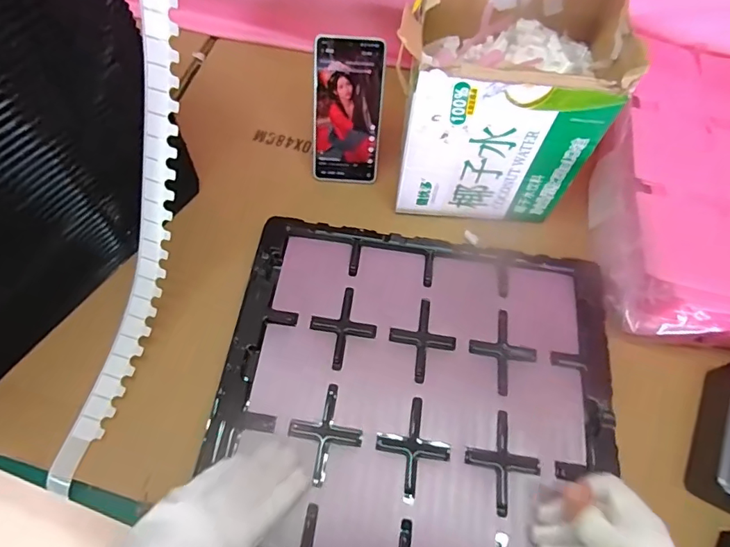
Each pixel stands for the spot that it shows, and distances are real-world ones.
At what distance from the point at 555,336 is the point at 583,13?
329mm

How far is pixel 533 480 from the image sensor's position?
1.451 ft

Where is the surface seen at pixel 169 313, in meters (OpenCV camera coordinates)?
(-0.201, 0.040, 0.498)

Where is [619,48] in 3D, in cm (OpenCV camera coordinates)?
(22.7, -20.1, 43.0)

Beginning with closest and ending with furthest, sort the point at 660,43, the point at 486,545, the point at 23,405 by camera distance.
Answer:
the point at 486,545
the point at 23,405
the point at 660,43

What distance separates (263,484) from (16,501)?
0.98m

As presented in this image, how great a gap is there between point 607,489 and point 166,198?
448 mm

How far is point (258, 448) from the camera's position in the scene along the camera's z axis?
44.1cm

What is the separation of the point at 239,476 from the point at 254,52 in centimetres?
53.7

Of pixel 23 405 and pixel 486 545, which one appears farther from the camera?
pixel 23 405

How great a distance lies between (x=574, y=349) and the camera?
49.9 centimetres

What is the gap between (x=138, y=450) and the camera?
451 mm

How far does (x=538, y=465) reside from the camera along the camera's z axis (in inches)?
17.72

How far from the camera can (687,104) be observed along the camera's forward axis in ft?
1.65

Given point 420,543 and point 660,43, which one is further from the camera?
point 660,43

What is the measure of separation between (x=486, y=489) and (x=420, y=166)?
313 millimetres

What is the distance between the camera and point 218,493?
0.40 metres

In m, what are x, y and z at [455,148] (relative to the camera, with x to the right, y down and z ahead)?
(0.089, -0.124, 0.480)

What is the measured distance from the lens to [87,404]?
1.505 feet

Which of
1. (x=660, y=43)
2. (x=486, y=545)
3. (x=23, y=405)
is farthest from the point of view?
(x=660, y=43)

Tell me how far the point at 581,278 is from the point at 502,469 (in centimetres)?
22.2

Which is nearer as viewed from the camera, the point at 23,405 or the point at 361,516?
the point at 361,516

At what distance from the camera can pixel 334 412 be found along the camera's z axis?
1.531ft
